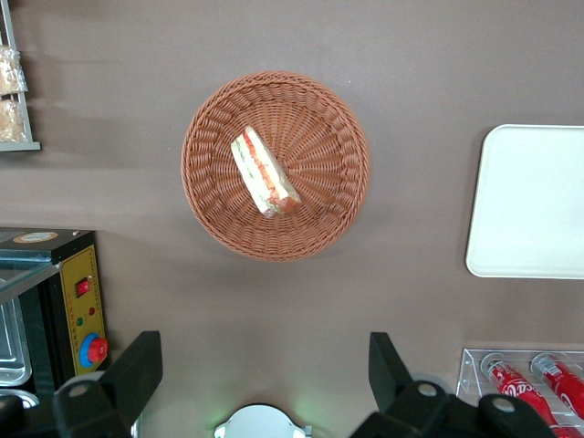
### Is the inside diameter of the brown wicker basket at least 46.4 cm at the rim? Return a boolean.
false

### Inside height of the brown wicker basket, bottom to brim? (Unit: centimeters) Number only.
4.5

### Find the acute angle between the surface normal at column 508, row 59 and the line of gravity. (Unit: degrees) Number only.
0

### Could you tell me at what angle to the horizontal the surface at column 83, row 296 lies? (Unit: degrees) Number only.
90

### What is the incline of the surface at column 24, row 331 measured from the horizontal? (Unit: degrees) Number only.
25

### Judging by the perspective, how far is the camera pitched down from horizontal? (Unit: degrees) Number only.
76

